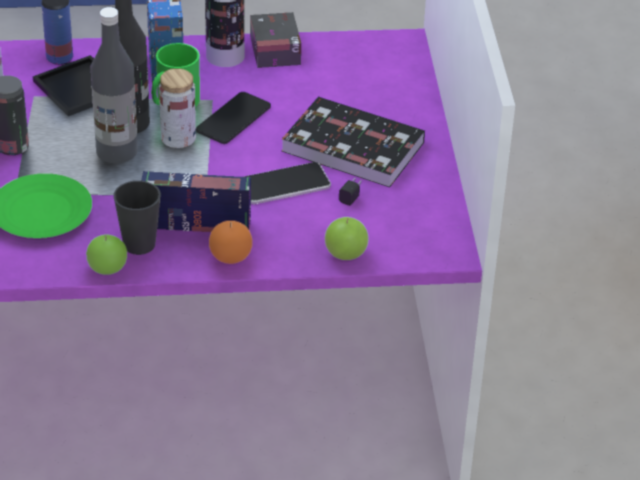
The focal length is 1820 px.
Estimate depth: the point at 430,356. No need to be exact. Approximately 375 cm.
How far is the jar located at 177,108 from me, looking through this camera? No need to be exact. Approximately 327 cm.
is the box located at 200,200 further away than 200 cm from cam Yes.
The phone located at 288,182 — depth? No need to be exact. Approximately 325 cm.
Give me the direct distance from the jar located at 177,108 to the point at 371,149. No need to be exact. Approximately 36 cm.
